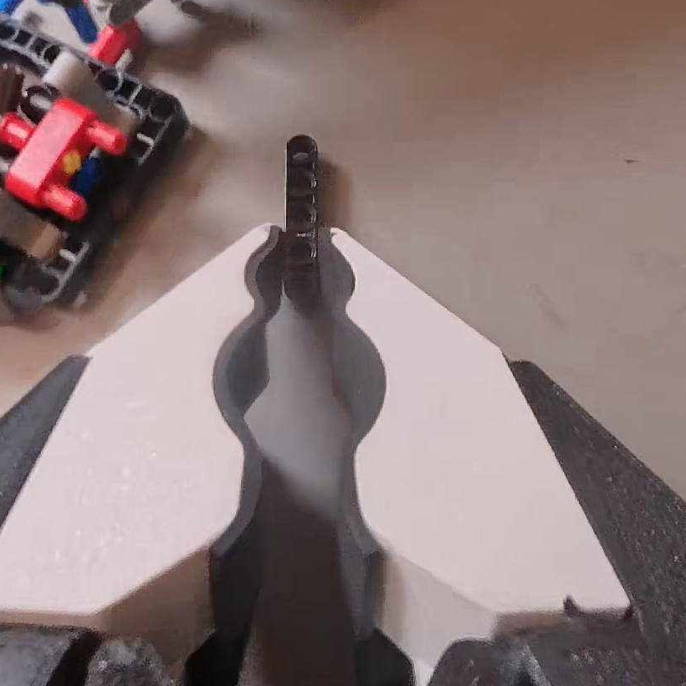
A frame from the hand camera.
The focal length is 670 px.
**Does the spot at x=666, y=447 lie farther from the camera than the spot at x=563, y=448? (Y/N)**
Y

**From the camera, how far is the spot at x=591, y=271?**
About 15.4cm

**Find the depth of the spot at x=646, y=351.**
About 15.1cm

